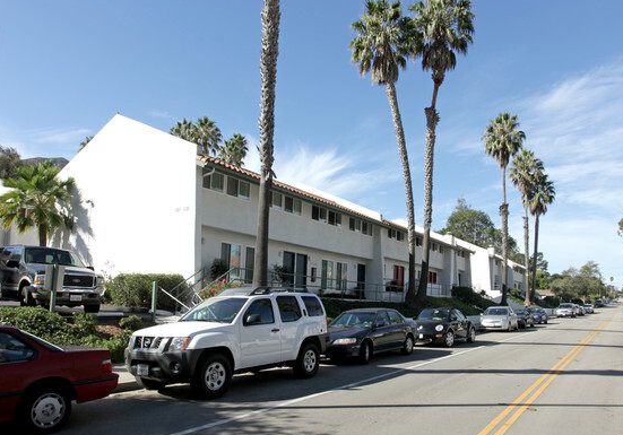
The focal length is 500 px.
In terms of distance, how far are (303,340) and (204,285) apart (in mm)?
10004

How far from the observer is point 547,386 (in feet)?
34.3

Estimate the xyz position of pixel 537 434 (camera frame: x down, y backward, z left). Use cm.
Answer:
(287, -669, -298)

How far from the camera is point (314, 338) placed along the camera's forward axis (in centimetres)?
1085

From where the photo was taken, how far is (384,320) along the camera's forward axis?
1450 centimetres

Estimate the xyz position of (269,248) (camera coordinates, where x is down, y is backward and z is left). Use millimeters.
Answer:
(1485, -24258, 2034)

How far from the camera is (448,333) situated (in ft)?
60.0

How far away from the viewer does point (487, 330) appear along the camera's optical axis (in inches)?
1231

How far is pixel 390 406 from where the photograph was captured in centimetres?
810

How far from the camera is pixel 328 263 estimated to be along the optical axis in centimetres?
2974

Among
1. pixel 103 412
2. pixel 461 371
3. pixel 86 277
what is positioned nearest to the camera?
pixel 103 412

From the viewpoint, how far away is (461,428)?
6.83 metres

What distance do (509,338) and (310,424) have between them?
20025 mm

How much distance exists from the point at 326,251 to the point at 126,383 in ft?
67.2

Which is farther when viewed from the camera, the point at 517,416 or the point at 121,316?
the point at 121,316

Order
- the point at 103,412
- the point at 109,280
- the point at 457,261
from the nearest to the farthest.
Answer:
1. the point at 103,412
2. the point at 109,280
3. the point at 457,261

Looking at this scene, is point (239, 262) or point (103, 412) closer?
point (103, 412)

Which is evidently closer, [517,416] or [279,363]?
[517,416]

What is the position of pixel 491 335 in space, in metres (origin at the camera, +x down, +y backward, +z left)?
(6.28, -27.01, -9.57)

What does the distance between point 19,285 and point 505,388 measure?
13.5m

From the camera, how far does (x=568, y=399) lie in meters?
9.19

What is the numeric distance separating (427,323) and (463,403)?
32.1ft

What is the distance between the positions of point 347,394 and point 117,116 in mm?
19459
